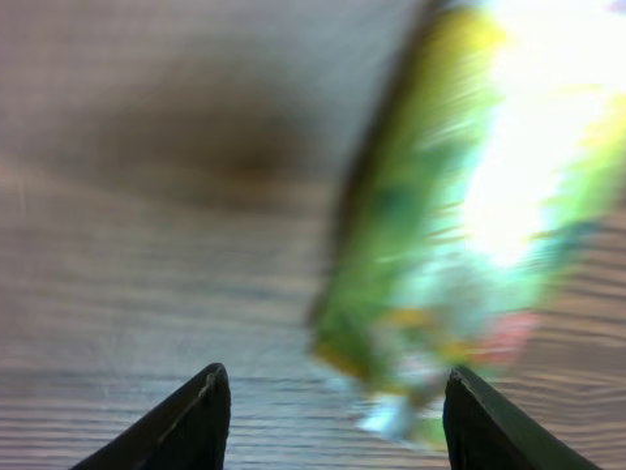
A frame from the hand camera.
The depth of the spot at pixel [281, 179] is 13.6 centimetres.
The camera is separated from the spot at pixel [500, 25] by 12.4 centimetres.
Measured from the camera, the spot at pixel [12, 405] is 14.5 centimetres away.
